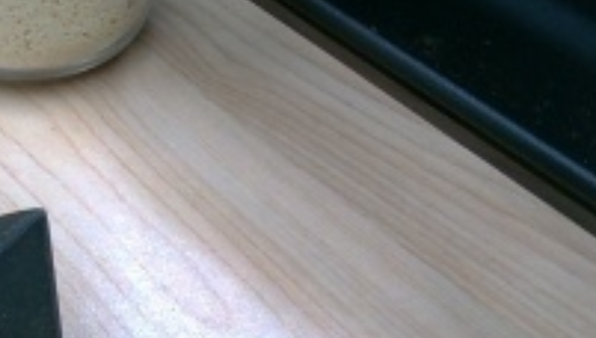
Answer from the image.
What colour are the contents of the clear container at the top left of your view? Beige or pale tan
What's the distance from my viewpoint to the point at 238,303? Approx. 11.9 centimeters.
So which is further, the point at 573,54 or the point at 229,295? The point at 573,54.
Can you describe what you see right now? I see a pale wooden surface with the base of a clear container holding something beige at the top left, a dark object at the lower left, and a shiny black surface at the upper right.
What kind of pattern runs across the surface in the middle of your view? Wood grain lines
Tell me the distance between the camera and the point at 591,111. Approx. 17.5 centimeters.
